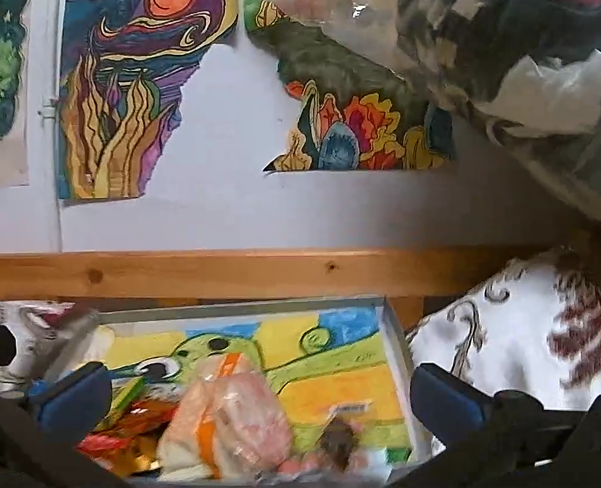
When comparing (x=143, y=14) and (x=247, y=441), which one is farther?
(x=143, y=14)

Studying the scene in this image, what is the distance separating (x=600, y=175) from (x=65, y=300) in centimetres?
58.0

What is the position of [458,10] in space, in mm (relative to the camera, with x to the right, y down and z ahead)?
(114, -163, 286)

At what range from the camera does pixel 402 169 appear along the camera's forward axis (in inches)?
22.30

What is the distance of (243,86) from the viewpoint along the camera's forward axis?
55.6cm

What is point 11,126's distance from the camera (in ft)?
1.848

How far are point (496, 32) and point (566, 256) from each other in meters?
0.228

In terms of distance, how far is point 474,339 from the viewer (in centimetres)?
38.9

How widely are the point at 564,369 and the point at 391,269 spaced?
0.249 meters

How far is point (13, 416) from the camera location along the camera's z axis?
71mm

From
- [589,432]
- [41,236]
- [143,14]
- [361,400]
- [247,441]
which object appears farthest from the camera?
[41,236]

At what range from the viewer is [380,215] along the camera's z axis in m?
0.574

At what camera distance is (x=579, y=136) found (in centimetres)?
29.6

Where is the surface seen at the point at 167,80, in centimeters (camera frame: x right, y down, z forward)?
(-16.7, -21.1, 55.4)

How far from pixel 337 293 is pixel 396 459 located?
24.3 cm

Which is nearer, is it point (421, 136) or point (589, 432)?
point (589, 432)

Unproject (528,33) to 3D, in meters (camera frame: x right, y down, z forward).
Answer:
(0.155, -0.141, 0.264)

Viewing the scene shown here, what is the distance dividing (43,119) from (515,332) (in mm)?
624

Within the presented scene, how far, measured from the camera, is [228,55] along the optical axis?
54.9 cm

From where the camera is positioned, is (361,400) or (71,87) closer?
(361,400)

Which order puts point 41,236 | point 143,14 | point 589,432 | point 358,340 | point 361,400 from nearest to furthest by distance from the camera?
point 589,432 < point 361,400 < point 358,340 < point 143,14 < point 41,236

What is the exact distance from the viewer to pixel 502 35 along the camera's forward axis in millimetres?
276

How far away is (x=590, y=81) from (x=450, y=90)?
125 mm
